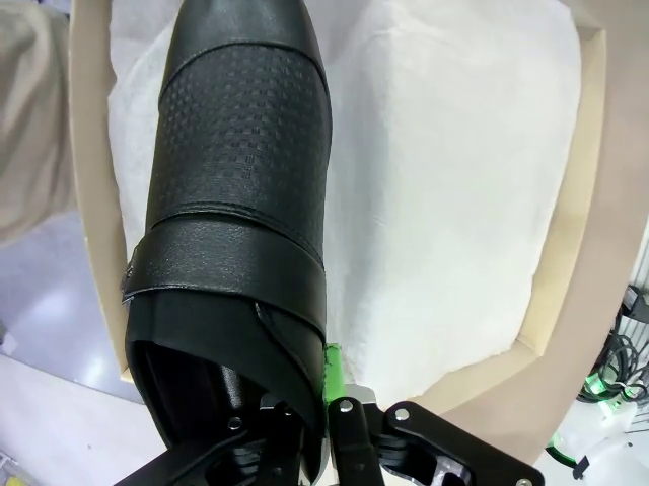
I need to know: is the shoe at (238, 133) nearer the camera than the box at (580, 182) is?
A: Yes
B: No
A: Yes

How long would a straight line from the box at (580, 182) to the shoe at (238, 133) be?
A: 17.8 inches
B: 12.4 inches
B: 12.4 inches

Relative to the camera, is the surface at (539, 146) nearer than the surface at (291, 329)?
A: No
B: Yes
A: No

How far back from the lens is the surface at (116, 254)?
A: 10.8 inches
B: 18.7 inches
A: 10.8 inches

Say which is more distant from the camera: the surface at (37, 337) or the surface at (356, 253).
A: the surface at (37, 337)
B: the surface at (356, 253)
A: the surface at (37, 337)

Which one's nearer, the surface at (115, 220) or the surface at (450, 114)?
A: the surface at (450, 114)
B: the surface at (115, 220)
A: the surface at (450, 114)

